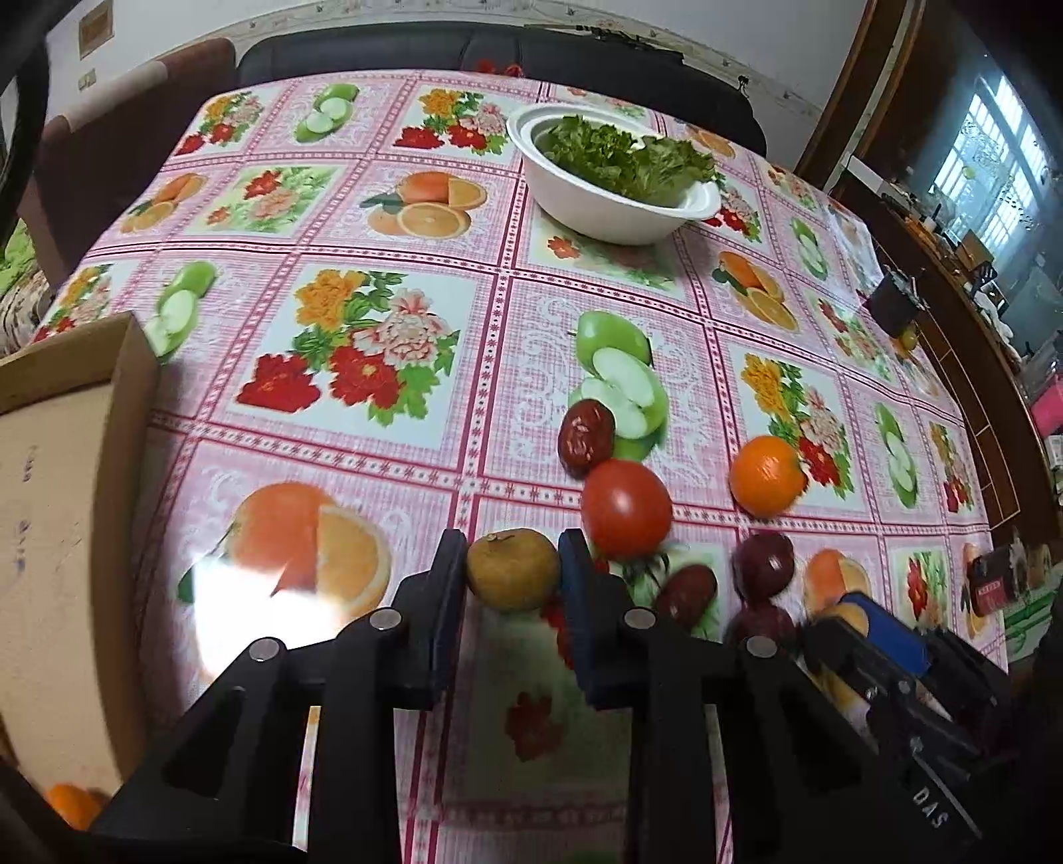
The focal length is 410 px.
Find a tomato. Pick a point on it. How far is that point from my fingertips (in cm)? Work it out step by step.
Where the fingertips would meet: at (510, 542), depth ≈ 13.1 cm
Tomato: at (625, 508), depth ≈ 12.5 cm
Ahead = object depth - fingertip depth = 12.5 - 13.1 = -0.6 cm
Right of the fingertips ≈ 3.7 cm
Down from the fingertips ≈ -1.2 cm
Distance = √(ahead² + right² + down²) = √((-0.6)² + 3.7² + (-1.2)²) = 3.9 cm
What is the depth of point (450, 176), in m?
0.252
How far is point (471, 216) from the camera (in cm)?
23.2
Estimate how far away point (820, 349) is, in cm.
23.6
